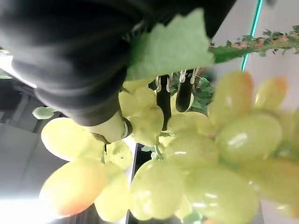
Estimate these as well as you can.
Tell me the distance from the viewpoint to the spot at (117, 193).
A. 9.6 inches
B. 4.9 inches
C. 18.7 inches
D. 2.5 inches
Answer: B
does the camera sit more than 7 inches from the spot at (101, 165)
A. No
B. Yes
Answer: A
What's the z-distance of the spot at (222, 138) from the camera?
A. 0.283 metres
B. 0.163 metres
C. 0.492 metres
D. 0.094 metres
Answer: D
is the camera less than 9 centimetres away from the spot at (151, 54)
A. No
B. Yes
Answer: B
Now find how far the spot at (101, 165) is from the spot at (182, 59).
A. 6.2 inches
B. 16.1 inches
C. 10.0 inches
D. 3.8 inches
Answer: D
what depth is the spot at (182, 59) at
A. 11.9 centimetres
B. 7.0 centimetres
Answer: B
